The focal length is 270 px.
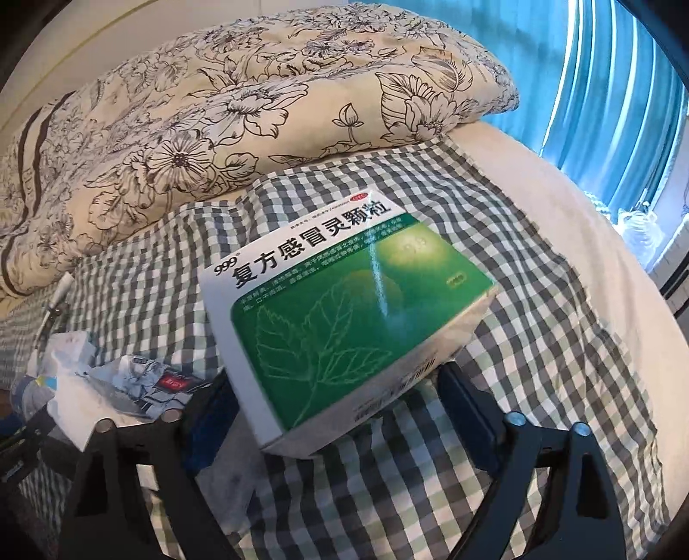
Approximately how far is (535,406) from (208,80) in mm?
577

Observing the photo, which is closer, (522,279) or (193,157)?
(522,279)

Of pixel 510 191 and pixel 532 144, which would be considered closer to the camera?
pixel 510 191

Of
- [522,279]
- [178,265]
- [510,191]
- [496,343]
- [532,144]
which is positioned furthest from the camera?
[532,144]

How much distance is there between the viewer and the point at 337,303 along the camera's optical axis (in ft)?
0.27

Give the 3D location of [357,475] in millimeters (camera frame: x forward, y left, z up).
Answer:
(112, -7, -95)

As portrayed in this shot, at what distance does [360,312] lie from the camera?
0.260ft

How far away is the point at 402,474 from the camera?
0.361 feet

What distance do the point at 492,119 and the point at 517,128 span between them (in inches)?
9.45

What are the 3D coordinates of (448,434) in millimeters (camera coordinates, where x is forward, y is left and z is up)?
(121, -56, -78)

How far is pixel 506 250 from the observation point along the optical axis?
18.4 cm

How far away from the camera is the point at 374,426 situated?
129 mm

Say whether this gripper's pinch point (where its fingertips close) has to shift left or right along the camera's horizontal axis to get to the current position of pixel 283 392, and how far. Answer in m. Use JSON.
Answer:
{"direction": "left", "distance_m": 0.018}

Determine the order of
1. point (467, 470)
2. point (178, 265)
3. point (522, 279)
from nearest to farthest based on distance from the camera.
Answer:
1. point (467, 470)
2. point (522, 279)
3. point (178, 265)

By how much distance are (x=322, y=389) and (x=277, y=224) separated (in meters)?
0.17

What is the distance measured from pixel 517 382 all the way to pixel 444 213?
0.493ft

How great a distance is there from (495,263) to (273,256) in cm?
16.3

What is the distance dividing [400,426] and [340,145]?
282mm

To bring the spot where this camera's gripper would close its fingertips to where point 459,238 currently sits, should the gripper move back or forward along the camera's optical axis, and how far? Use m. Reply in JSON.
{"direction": "forward", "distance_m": 0.070}

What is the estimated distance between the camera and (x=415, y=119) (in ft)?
0.90

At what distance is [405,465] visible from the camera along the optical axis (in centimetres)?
11.3

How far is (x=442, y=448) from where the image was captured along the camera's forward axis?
0.12m

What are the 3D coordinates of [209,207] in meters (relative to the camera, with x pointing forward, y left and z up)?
(0.236, 0.137, 0.084)

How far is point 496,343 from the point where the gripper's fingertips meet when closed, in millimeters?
93

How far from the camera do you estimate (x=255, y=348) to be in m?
0.07

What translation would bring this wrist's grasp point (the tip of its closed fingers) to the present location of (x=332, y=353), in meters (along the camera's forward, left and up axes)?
(-0.056, 0.004, 0.019)

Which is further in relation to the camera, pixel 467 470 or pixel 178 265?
pixel 178 265
